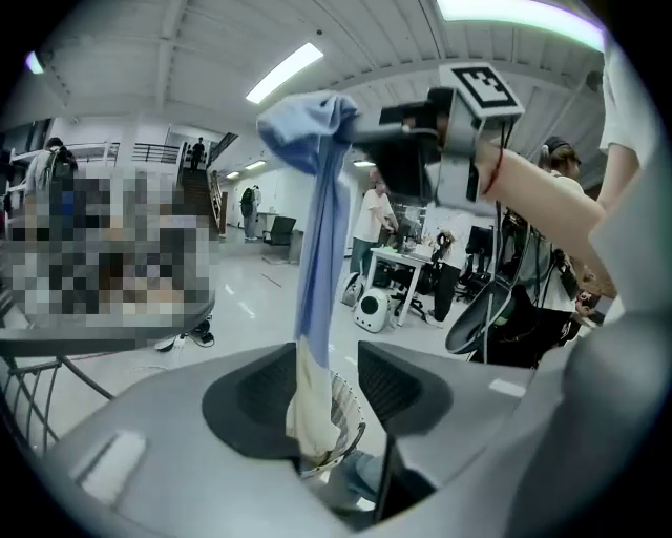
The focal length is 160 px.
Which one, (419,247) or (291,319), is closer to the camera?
(291,319)

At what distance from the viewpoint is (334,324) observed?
1.532 meters

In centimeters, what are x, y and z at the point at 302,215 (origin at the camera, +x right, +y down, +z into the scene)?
(-69.7, -124.7, 382.9)

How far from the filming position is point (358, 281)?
189.0 cm

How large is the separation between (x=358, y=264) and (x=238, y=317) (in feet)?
5.824

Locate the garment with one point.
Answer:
(320,210)

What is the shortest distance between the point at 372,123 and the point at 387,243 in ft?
6.688

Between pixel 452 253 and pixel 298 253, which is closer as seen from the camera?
pixel 452 253

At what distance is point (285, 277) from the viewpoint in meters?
2.549

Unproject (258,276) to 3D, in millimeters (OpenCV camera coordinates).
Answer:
(-1143, 178, 2388)

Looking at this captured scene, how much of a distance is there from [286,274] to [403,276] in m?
1.890

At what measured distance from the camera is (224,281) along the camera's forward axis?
199.9 centimetres

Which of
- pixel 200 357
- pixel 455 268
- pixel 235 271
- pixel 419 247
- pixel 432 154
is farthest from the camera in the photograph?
pixel 235 271

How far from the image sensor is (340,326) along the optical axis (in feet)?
4.980

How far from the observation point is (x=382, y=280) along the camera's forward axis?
2.794 meters

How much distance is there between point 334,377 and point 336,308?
130.9cm

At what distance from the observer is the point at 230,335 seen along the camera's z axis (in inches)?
42.94

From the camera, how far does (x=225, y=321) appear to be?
1237 millimetres
